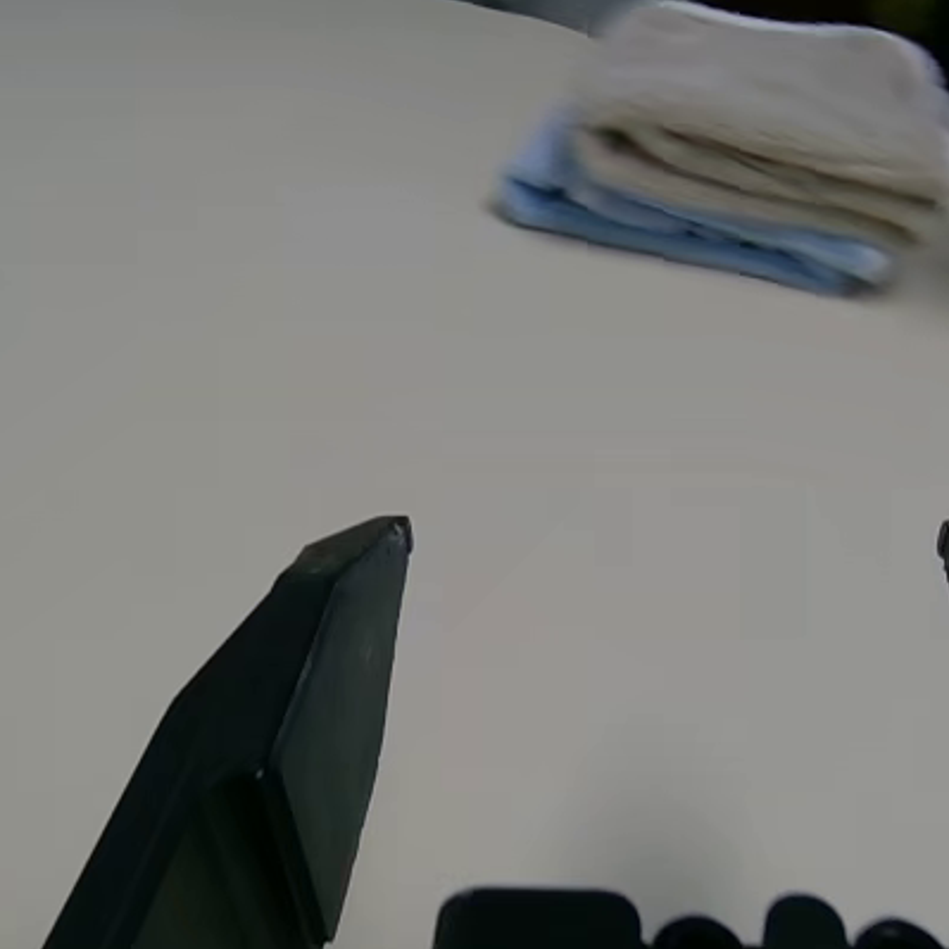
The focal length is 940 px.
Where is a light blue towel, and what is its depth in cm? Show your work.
Position in the image: (548, 193)
Opposite edges: (515, 157), (837, 294)
Size in pixels = sqrt((837 - 515)^2 + (294 - 157)^2) = 350 px
Real size ≈ 16.9 cm
Depth = focal length * real size / size in pixels = 940 * 16.9 / 350 = 45.4 cm
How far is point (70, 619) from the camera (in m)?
0.232
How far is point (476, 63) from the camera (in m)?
0.679
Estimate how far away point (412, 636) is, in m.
0.240
